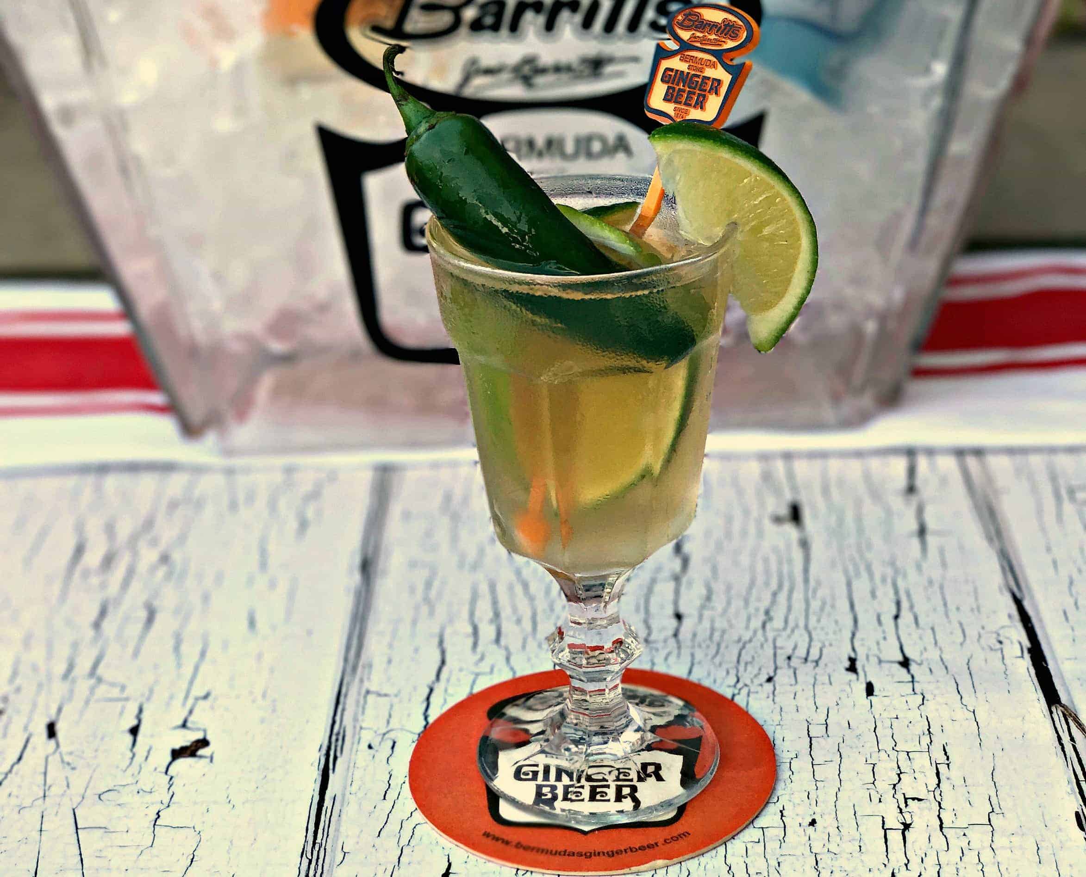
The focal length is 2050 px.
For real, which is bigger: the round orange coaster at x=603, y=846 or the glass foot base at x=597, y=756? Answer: the round orange coaster
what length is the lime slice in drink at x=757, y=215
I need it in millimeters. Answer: 56 millimetres
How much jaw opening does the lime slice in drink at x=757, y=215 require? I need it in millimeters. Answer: 27 millimetres
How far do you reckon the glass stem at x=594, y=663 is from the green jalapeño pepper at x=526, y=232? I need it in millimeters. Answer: 137 millimetres
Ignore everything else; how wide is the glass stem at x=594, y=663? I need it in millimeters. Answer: 24 millimetres
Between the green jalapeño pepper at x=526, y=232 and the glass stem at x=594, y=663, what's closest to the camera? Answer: the green jalapeño pepper
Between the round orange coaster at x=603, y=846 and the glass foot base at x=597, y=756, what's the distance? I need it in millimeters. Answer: 37 millimetres
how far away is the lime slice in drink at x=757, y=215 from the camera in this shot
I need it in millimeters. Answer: 518 millimetres
